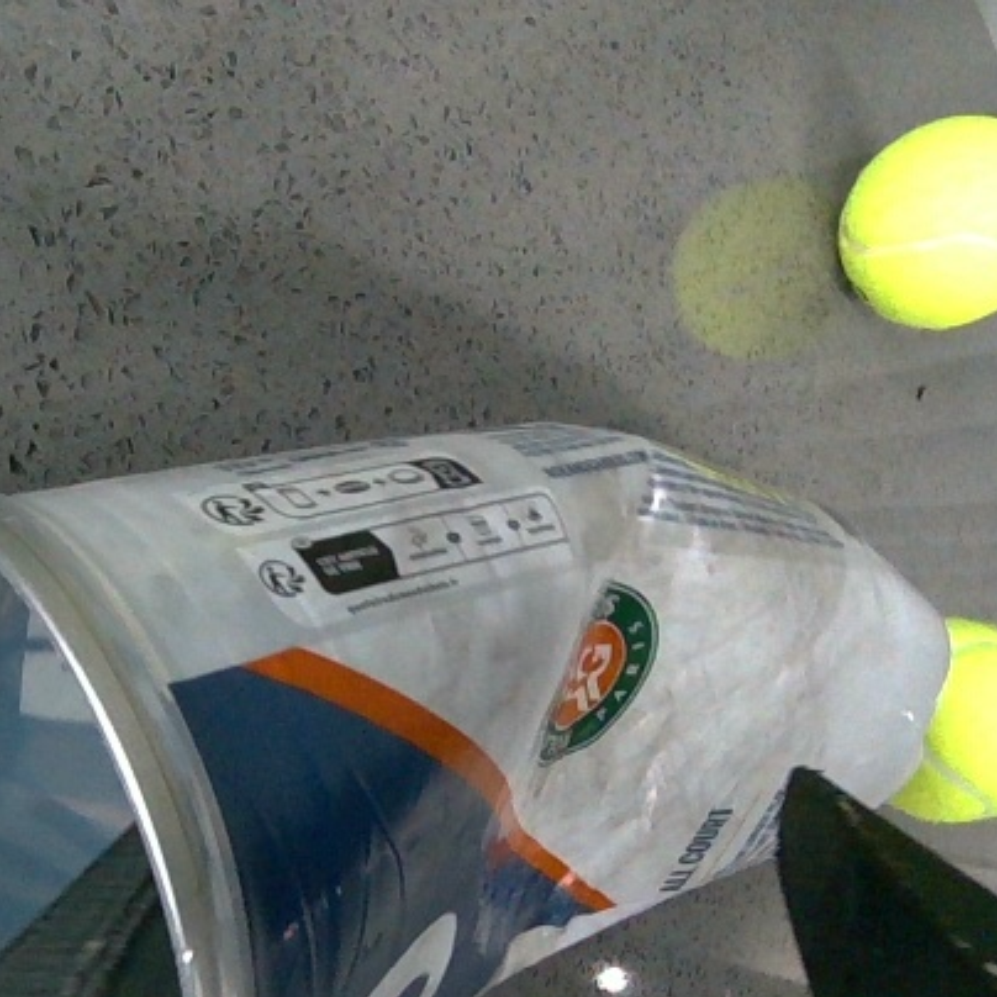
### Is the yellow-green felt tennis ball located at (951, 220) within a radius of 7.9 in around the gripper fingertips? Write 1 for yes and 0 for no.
0

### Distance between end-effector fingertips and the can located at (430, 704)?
Approx. 0.5 in

